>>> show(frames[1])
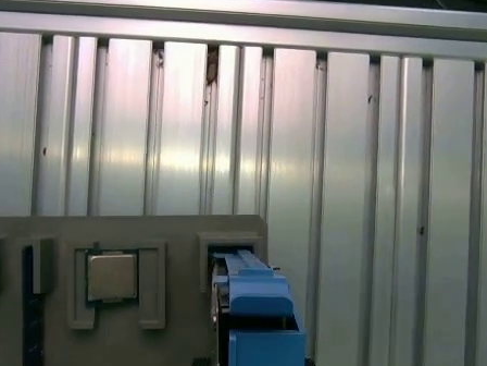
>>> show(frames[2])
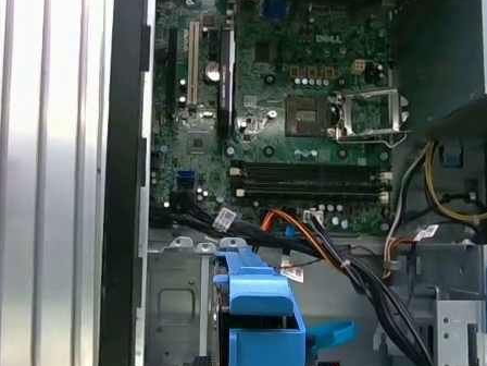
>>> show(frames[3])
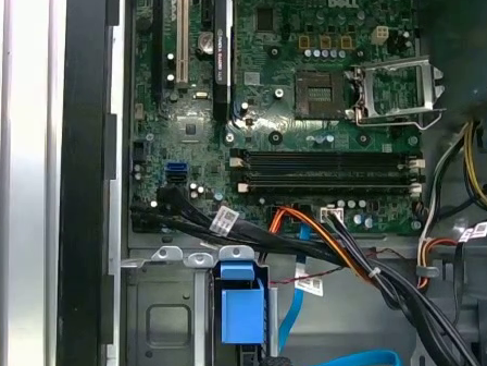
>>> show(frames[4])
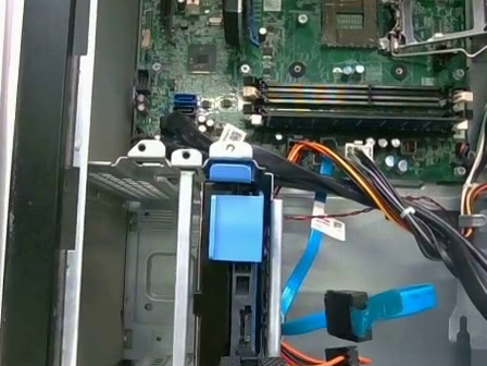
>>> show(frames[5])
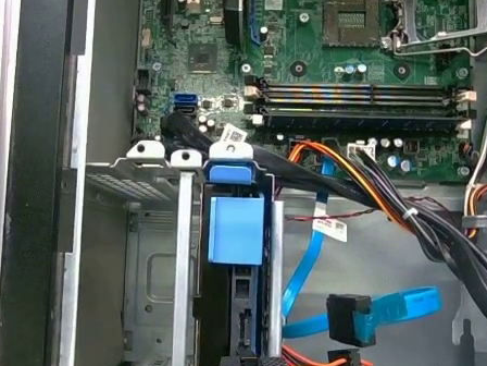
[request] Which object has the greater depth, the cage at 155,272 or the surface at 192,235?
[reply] cage at 155,272
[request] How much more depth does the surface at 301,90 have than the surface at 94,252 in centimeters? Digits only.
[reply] 7.4
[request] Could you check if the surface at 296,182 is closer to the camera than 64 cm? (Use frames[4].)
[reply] yes
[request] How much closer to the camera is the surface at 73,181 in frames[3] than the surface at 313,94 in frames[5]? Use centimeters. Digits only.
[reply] 12.1
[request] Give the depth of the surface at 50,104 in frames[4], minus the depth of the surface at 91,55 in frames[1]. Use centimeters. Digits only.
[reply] -15.2
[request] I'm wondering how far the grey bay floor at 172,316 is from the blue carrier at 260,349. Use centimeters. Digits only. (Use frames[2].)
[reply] 33.2
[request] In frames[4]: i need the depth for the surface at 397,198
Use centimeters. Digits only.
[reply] 25.9
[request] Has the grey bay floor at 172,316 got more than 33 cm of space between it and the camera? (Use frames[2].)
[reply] yes
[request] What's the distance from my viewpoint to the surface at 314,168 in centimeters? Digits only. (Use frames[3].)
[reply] 35.8
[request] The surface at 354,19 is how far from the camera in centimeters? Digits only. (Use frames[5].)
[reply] 33.1
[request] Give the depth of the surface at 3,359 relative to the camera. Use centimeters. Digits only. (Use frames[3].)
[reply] 34.1
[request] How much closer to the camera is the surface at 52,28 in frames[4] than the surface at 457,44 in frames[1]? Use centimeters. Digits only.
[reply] 17.1
